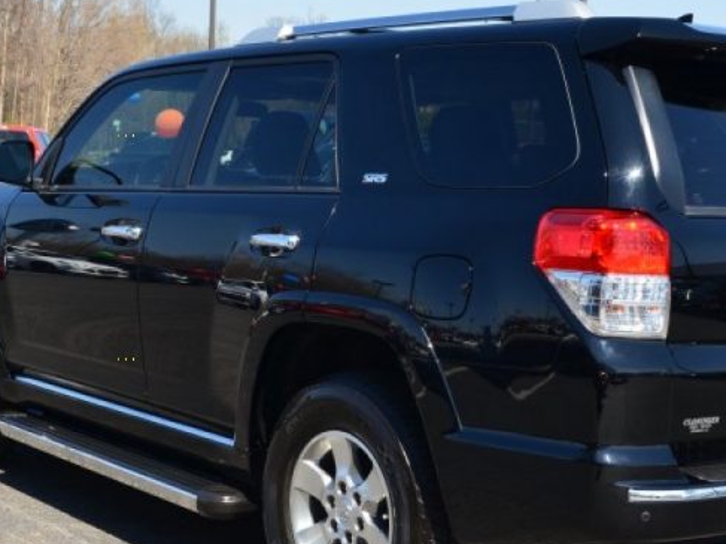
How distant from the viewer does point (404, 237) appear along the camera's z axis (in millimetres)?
3831

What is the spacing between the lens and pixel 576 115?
358 cm

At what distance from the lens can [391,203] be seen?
3.96 meters

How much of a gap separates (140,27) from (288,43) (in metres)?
66.4

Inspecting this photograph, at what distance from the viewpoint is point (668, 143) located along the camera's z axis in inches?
140

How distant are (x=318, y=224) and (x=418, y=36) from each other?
27.2 inches

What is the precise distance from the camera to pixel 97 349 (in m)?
5.22

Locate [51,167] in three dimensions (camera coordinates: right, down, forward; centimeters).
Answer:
(-139, -47, 582)

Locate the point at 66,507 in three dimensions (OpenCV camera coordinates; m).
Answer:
(-1.31, 1.04, 5.73)

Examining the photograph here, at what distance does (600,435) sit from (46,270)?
296 centimetres

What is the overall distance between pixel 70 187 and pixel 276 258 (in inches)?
66.4

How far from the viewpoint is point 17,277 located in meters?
5.73

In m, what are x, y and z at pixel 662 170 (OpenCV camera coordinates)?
(0.82, -0.28, 3.48)

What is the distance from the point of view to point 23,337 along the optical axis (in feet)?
18.8

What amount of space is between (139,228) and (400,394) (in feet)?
4.94

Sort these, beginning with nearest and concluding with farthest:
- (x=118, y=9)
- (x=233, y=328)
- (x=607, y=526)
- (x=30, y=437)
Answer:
(x=607, y=526), (x=233, y=328), (x=30, y=437), (x=118, y=9)

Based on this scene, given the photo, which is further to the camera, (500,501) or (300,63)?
(300,63)

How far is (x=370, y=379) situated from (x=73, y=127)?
243 cm

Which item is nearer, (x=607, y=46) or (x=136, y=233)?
(x=607, y=46)

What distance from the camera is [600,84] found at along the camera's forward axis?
3.57 metres

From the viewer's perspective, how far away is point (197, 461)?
15.9ft

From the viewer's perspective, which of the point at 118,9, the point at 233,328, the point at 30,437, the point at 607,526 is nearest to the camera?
the point at 607,526

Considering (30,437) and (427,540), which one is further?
(30,437)
